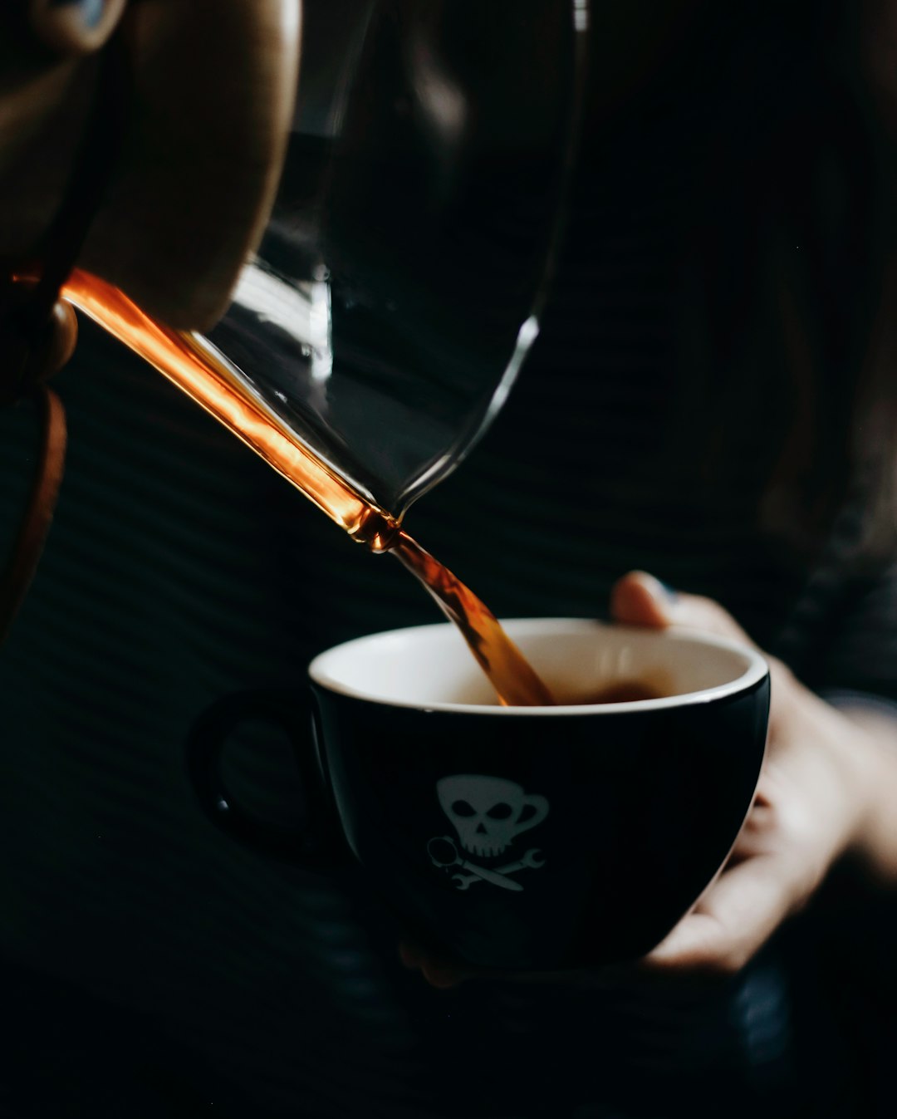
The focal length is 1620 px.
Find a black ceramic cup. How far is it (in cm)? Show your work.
Position in the image: (519, 784)
Edge pixels: (197, 784), (756, 780)
Size in the image = √((756 − 197)² + (784 − 780)²) = 559 px
True size ≈ 11.7 cm
Depth = focal length × true size ÷ size in the image = 1620 × 11.7 ÷ 559 = 33.9 cm
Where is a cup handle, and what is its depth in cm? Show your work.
Position in the image: (242, 824)
Edge pixels: (213, 703), (325, 871)
Size in the image = √((325 − 213)² + (871 − 703)²) = 202 px
True size ≈ 4.7 cm
Depth = focal length × true size ÷ size in the image = 1620 × 4.7 ÷ 202 = 37.7 cm
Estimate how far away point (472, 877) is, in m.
0.335
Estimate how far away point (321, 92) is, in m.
0.302
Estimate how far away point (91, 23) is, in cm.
27.1
